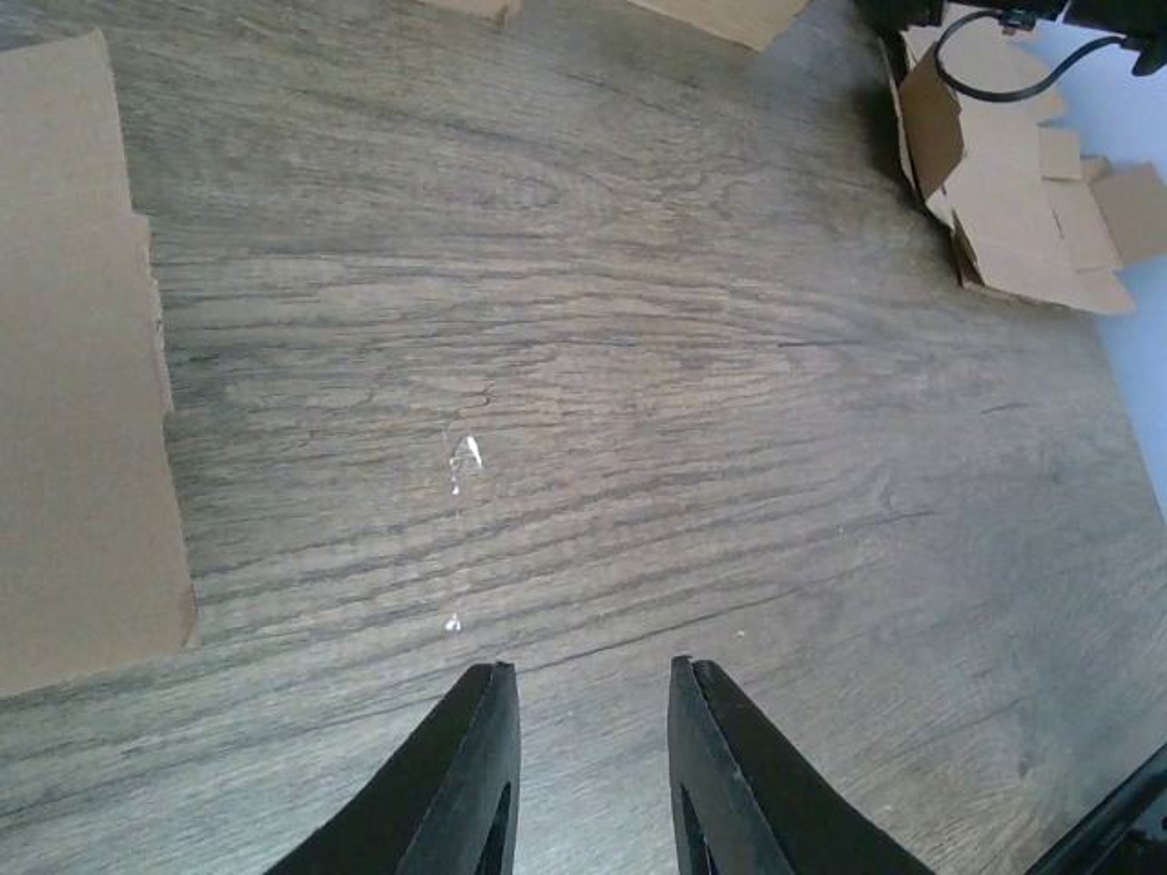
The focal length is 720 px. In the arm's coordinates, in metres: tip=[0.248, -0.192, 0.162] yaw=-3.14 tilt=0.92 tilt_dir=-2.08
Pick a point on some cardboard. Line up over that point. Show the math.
Cardboard: pixel (95, 591)
Going straight down, the gripper lands at: (326, 698)
Gap right in the picture ≈ -0.064 m
Gap up in the picture ≈ 0.026 m
Picture right, in the arm's axes = (cos(yaw), sin(yaw)) = (cos(-3.14), sin(-3.14)) = (-1.000, -0.002)
Picture up, in the arm's axes = (-sin(yaw), cos(yaw)) = (0.002, -1.000)
Move = gap right × picture right + gap up × picture up = -0.064 × (-1.000, -0.002) + 0.026 × (0.002, -1.000) = (0.064, -0.026) m
Goal = tip + move = (0.248, -0.192) + (0.064, -0.026) = (0.312, -0.218) m
Distance to move = √(0.064² + (-0.026)²) = 0.069 m
Lined up already (within 0.02 m)? 0.069 ≥ 0.02, so no
